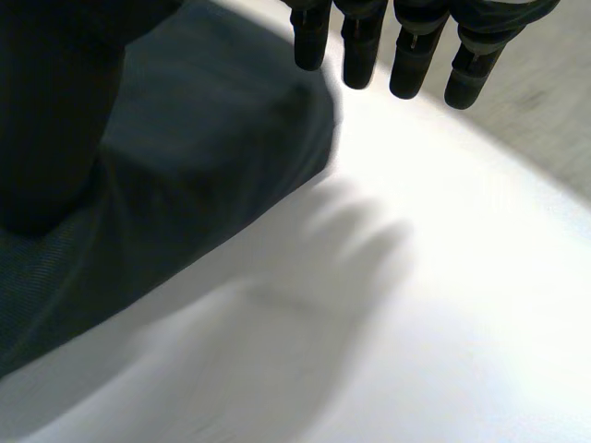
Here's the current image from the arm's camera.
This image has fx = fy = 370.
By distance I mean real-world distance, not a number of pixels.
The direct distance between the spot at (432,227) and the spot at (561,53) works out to 15.3 inches.
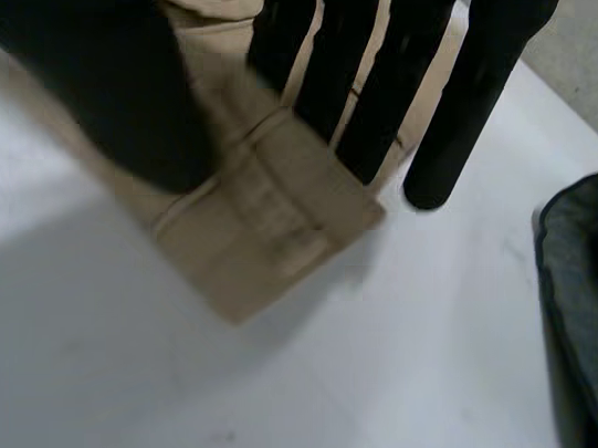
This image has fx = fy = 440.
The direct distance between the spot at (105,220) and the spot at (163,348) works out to 1.7 inches.
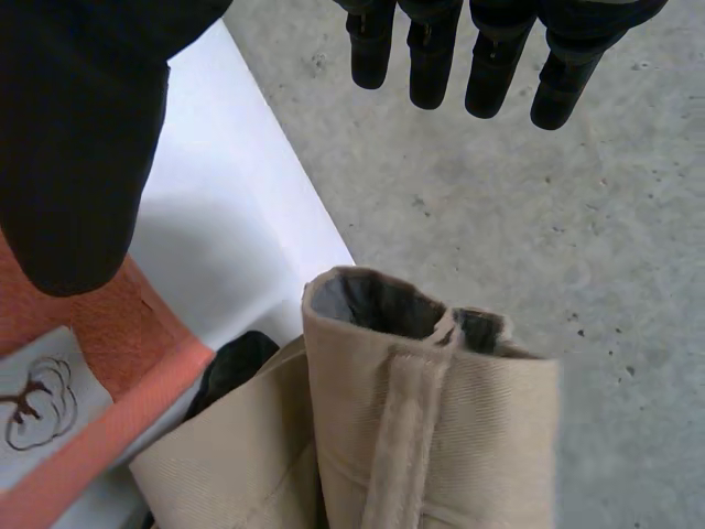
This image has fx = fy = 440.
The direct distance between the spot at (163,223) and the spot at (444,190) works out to 13.8 inches.
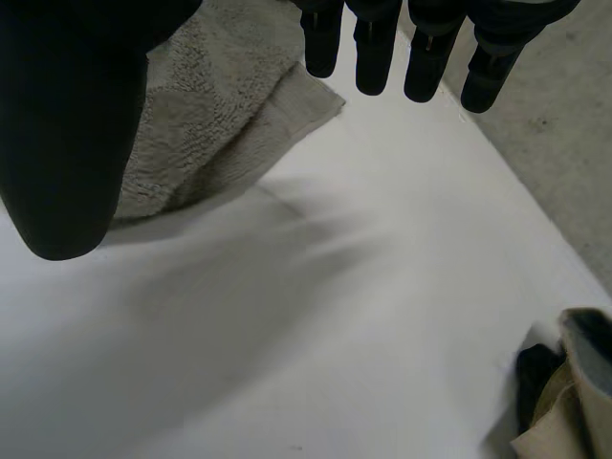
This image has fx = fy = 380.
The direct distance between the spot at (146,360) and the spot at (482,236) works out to 14.0 inches.
